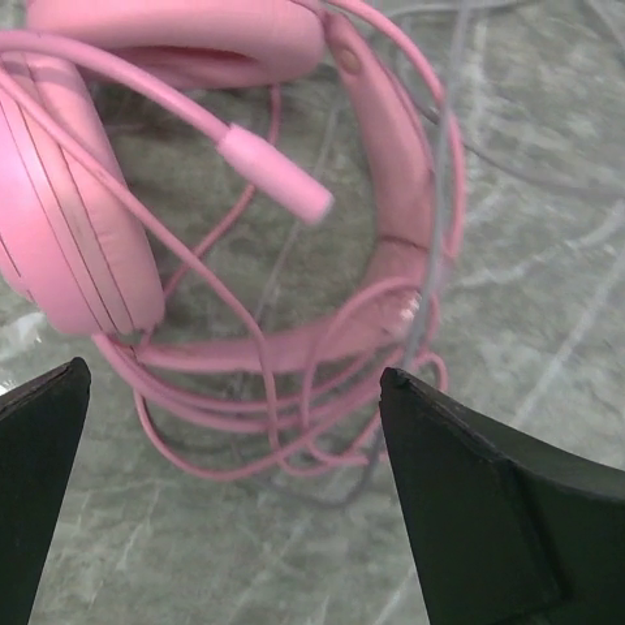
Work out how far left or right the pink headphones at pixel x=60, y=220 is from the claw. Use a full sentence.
Compared with the fingertips, the pink headphones at pixel x=60, y=220 sits off to the side by 4.8 cm to the left.
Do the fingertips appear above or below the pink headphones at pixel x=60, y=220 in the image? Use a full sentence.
In the image, the fingertips are below the pink headphones at pixel x=60, y=220.
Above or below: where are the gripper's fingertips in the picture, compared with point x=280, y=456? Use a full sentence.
In the picture, the gripper's fingertips are above point x=280, y=456.
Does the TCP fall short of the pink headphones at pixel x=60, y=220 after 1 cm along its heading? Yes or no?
Yes
